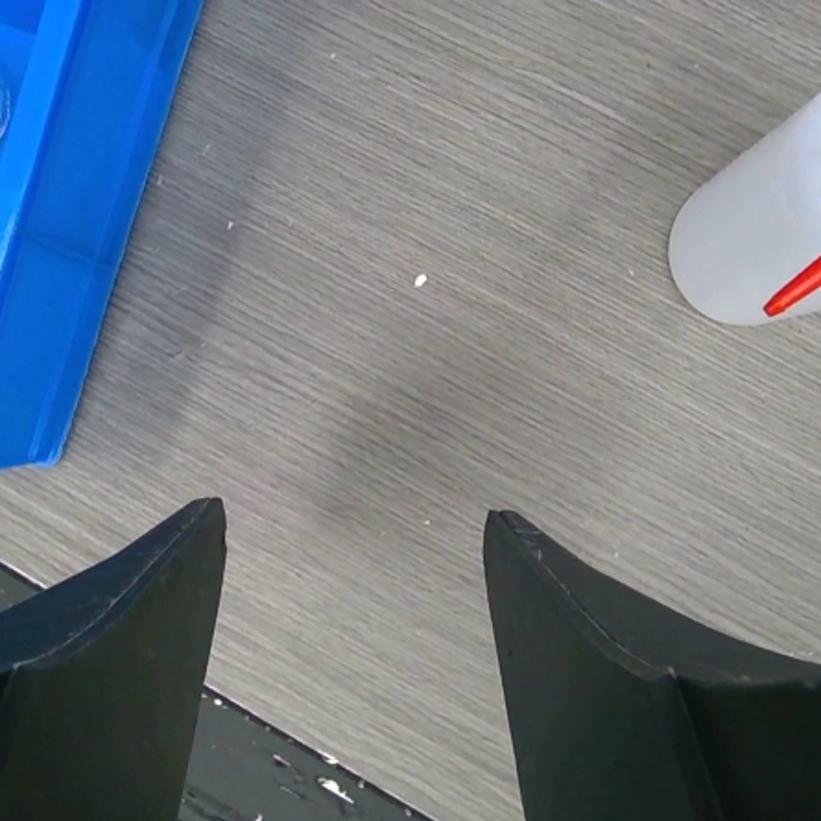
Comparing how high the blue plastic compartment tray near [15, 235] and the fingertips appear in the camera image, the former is higher.
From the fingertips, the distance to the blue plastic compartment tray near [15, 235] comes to 0.146 meters.
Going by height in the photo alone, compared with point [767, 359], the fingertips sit lower.
